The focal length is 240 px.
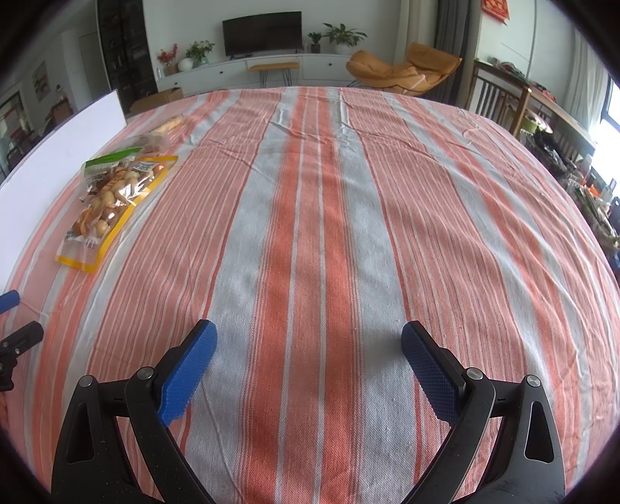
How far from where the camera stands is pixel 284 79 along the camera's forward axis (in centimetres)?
198.6

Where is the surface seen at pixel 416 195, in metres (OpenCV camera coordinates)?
(0.092, -0.052, 0.180)

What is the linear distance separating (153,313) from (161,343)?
0.071 ft

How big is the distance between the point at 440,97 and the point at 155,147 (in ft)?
8.00

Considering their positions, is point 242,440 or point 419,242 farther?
point 419,242

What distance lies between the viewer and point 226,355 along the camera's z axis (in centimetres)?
10.8

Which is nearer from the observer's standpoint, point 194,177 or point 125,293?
point 125,293

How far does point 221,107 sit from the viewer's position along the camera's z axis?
1.098 ft

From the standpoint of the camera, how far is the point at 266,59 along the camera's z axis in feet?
5.94

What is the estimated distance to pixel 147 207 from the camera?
0.593 ft

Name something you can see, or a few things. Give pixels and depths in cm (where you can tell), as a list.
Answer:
- yellow-edged bag (112, 202): 15.7 cm
- wooden chair (500, 101)
- green-topped bag (112, 161)

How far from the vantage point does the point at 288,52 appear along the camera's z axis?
1.85 meters

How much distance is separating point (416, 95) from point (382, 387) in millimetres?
1887

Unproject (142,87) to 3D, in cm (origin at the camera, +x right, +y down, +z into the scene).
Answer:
(-207.7, -215.8, 189.6)

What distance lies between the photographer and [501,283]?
12.5cm

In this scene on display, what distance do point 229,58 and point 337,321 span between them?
3.00 meters

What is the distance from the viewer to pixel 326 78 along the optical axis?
1.96m

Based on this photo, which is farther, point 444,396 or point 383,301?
point 383,301
